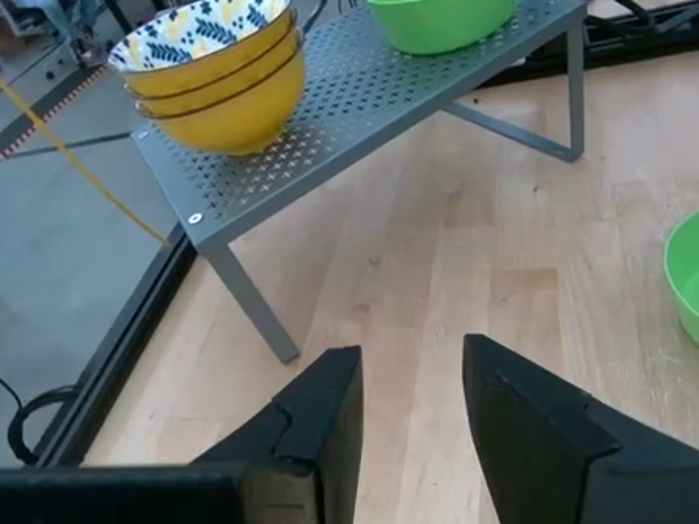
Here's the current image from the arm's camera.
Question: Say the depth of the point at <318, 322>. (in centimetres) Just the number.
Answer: 40.9

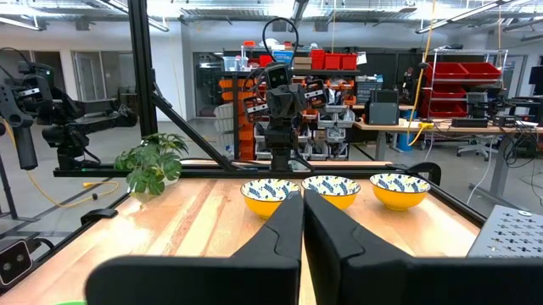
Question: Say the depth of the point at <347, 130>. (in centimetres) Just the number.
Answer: 234.1

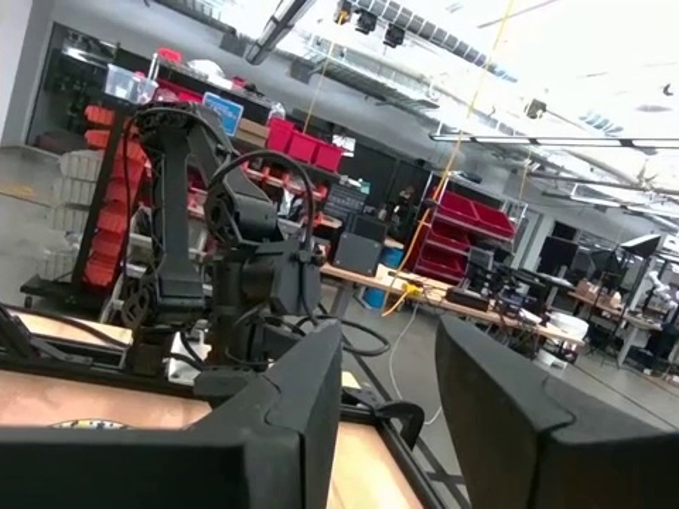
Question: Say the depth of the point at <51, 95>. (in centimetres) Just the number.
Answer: 485.1

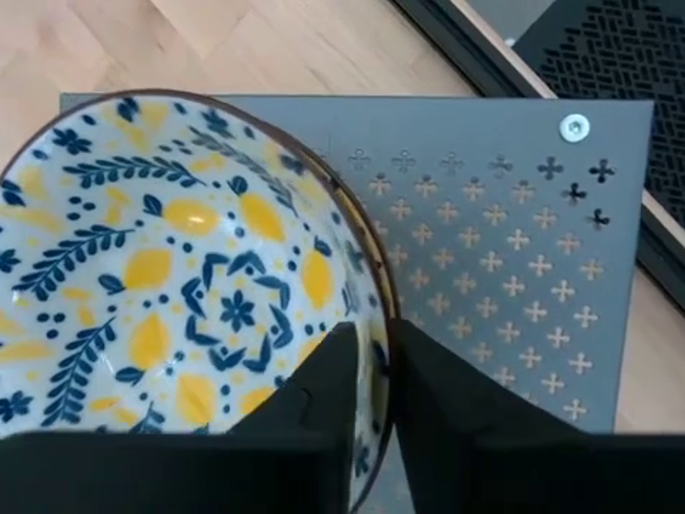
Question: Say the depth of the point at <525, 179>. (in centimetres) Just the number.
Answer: 15.1

